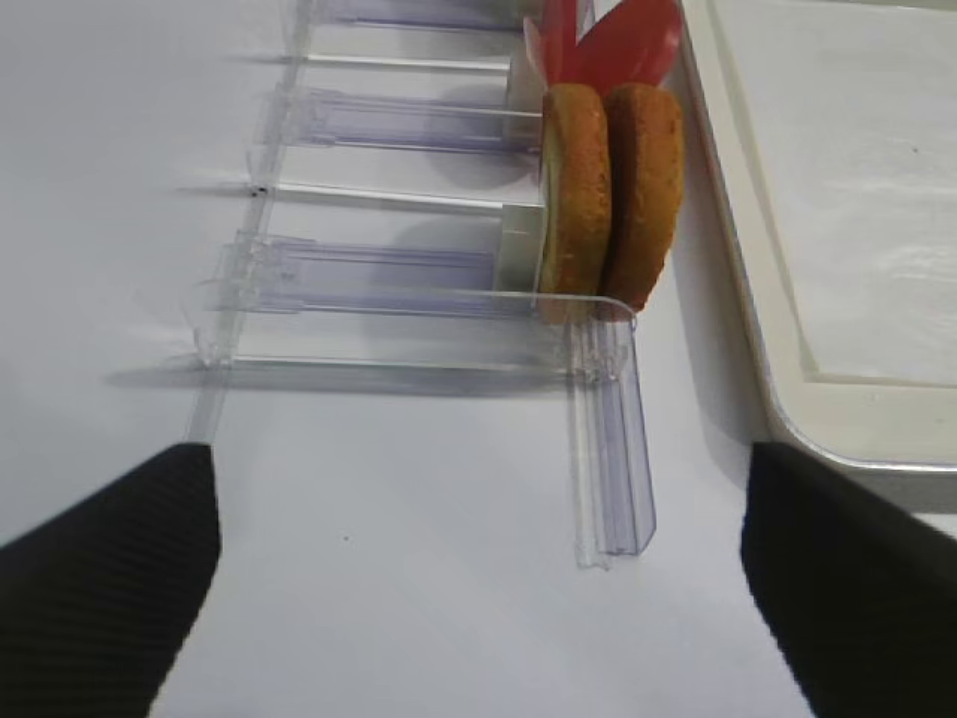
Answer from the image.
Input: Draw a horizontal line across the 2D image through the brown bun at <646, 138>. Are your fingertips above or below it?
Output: below
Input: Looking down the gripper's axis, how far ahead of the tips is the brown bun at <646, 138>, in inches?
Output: 6.5 inches
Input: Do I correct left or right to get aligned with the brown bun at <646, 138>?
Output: right
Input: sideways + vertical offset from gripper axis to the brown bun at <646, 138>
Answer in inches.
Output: right by 2.4 inches, up by 1.4 inches
